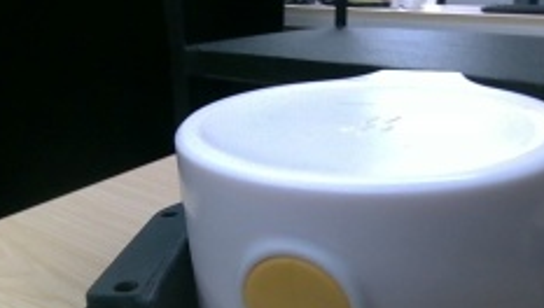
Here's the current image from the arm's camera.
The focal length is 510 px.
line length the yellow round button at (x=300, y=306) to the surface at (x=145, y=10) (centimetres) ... 145.2
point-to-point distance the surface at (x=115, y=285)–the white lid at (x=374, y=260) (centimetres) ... 3.9
